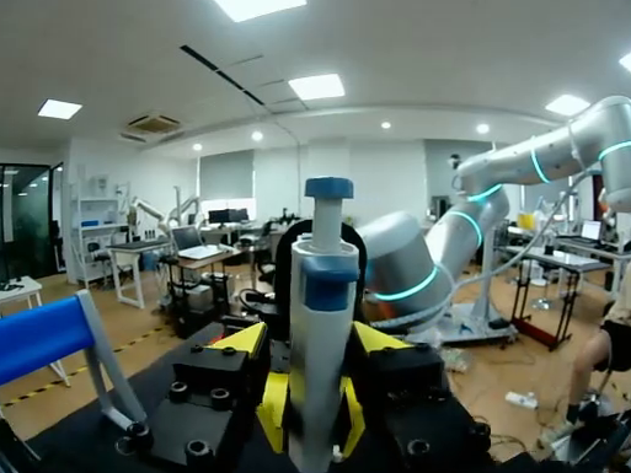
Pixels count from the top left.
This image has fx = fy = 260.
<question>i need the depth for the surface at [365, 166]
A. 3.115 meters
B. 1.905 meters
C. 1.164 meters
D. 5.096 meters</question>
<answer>D</answer>
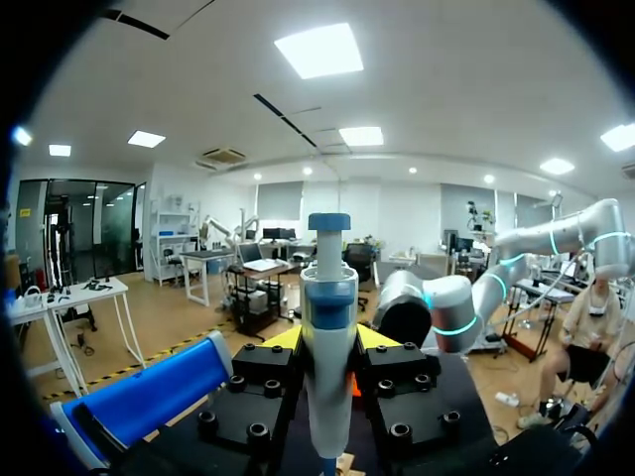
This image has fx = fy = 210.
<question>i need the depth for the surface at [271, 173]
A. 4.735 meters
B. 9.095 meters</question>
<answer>A</answer>
